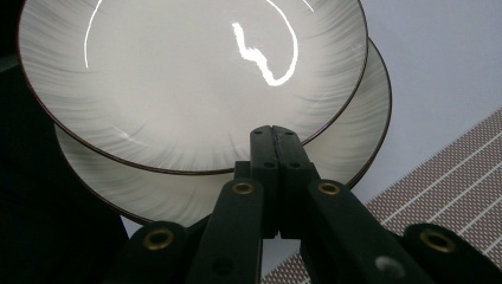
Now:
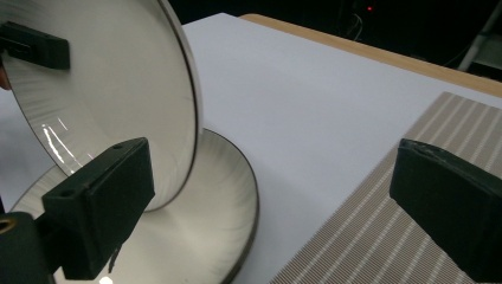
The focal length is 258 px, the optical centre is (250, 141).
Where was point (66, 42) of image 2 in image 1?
moved
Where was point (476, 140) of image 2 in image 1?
out of view
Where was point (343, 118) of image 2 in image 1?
[481, 25]
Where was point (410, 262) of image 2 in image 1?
out of view
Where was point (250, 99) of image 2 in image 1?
out of view
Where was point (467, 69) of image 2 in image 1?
out of view
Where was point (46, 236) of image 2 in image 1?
on the gripper
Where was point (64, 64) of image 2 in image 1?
moved
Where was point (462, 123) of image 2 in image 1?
out of view
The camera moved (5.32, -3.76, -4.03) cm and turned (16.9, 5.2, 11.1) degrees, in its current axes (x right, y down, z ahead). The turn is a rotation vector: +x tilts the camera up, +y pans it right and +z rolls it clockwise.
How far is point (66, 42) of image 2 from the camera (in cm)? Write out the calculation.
Same point in image 1: it moved, so can't triangulate
Depth by eye ~ 18.6 cm
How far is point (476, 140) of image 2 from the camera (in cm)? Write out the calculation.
Same point in image 1: out of view, so can't triangulate
Depth by eye ~ 27.2 cm
